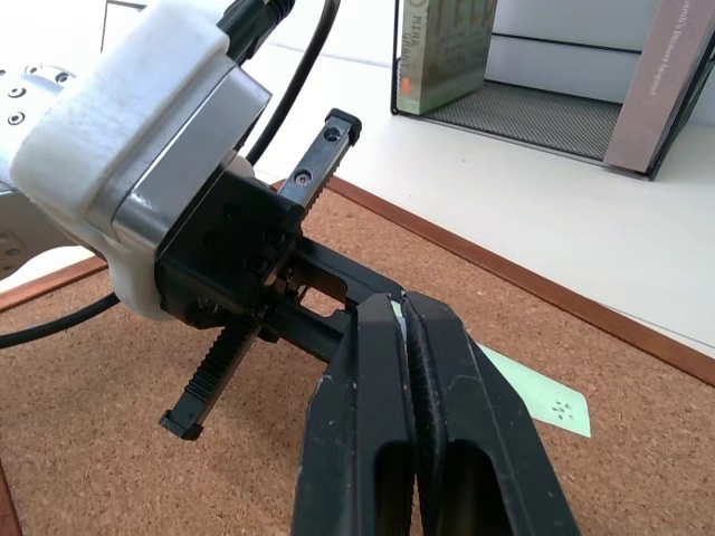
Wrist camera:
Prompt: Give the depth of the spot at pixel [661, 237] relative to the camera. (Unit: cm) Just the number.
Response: 33.0

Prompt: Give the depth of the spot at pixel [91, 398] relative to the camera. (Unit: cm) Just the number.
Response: 20.8

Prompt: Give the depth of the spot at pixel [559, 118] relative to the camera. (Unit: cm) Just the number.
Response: 51.3

